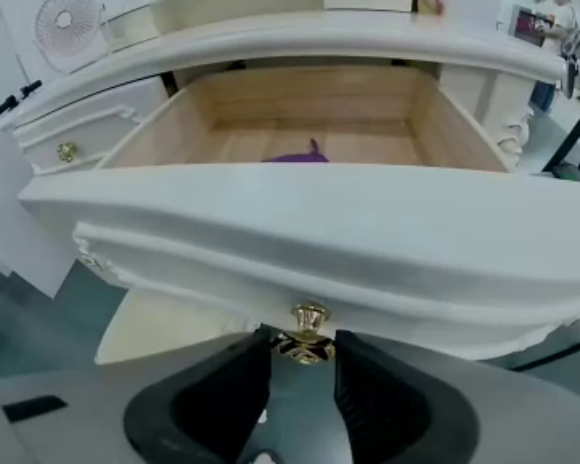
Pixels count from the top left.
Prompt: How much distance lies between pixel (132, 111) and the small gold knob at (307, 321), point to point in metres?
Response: 0.341

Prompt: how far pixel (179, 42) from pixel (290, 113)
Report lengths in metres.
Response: 0.175

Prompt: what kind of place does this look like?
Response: a room with ornate white furniture

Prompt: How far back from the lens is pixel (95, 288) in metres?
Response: 0.898

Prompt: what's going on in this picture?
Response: a black-fingered gripper is at the gold knob of a white drawer that's pulled open, with something purple lying inside.

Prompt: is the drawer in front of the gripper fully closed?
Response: no, it's pulled open.

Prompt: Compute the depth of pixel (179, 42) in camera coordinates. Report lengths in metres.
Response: 0.218

